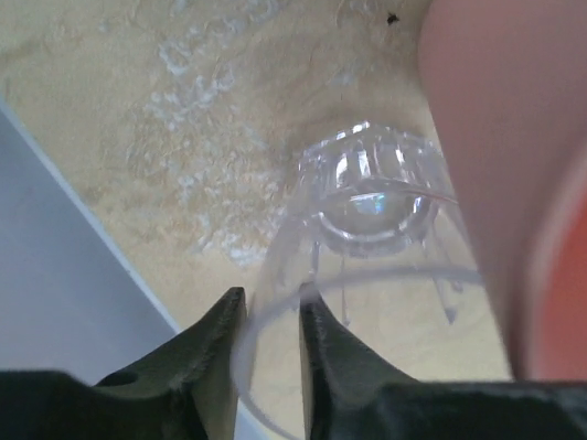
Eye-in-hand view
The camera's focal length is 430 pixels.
Q1. Give me the range from the camera to point 131,283. I need it in inches. Answer in JSON.
A1. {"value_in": 9.5}

Q2. Give me the range from the camera to point 224,39. I need it in inches. Answer in JSON.
A2. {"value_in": 6.1}

Q3. Give me the range from the camera to point 175,20. I need it in inches. Answer in JSON.
A3. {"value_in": 6.1}

